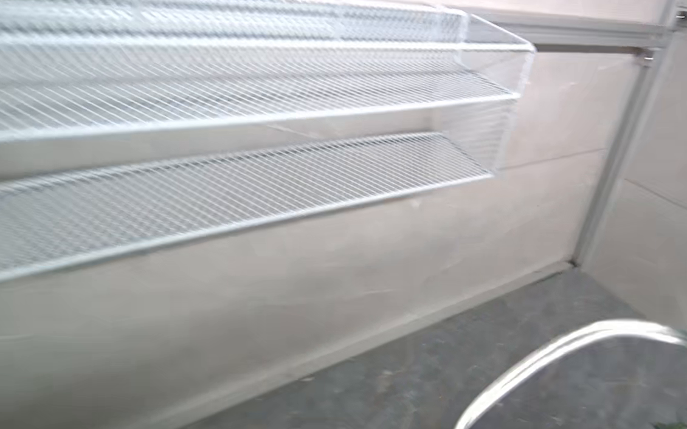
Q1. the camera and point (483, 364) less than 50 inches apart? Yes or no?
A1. Yes.

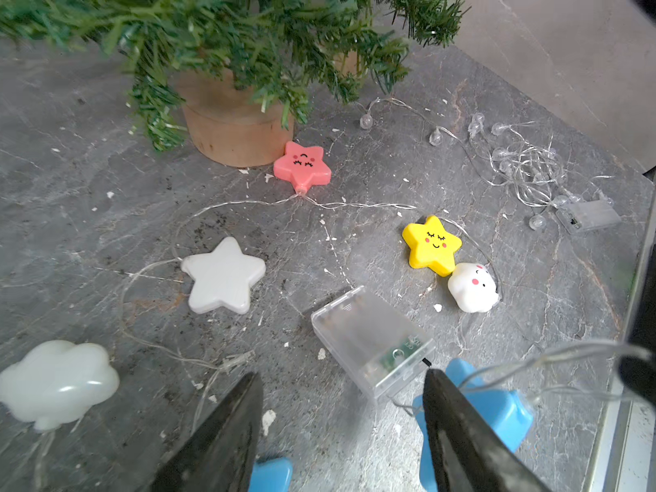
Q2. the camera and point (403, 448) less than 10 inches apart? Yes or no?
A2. Yes.

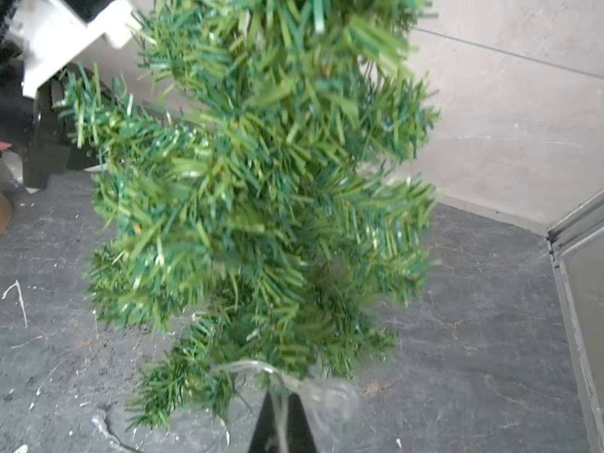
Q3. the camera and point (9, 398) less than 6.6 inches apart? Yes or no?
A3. No.

